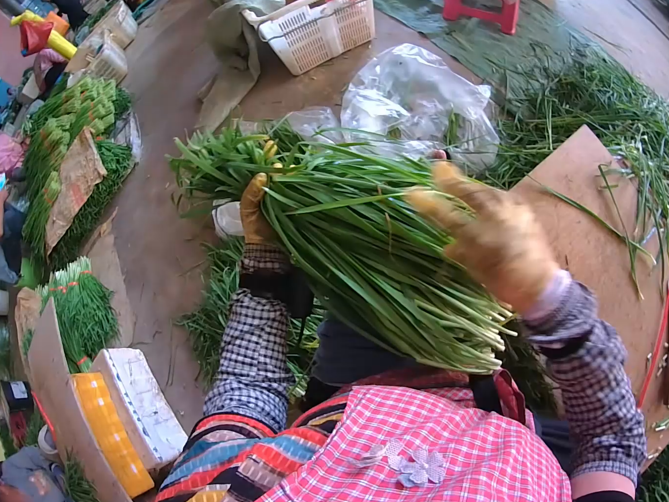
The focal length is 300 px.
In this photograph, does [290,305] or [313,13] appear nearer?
[290,305]

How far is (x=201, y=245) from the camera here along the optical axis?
1.07m

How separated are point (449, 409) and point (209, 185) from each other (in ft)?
1.38

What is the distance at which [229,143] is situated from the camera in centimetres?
36.7

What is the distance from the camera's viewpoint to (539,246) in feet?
0.75

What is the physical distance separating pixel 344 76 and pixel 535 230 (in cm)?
108.2

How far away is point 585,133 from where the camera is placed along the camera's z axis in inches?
16.88

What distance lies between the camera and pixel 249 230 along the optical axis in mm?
393

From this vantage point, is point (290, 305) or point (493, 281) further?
point (290, 305)

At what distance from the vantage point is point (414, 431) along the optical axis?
20.7 centimetres

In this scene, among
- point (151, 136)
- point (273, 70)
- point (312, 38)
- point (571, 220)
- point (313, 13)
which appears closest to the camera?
point (571, 220)

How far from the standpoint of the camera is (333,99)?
1047 mm

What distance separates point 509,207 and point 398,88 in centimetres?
92.5

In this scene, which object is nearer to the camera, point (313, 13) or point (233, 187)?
point (233, 187)

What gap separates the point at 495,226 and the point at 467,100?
0.77m

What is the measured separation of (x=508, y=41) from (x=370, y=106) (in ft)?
2.72

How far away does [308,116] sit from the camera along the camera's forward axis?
93.4 centimetres

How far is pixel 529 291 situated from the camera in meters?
0.23

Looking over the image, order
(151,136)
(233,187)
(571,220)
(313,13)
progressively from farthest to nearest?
(151,136), (313,13), (571,220), (233,187)

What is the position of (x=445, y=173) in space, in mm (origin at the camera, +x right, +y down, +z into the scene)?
(109, -79, 281)

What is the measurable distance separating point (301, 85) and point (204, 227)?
2.232ft

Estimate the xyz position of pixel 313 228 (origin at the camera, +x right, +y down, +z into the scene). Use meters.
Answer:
(-0.024, -0.026, 0.348)

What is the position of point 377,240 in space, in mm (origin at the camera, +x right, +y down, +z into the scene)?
(48, -11, 333)
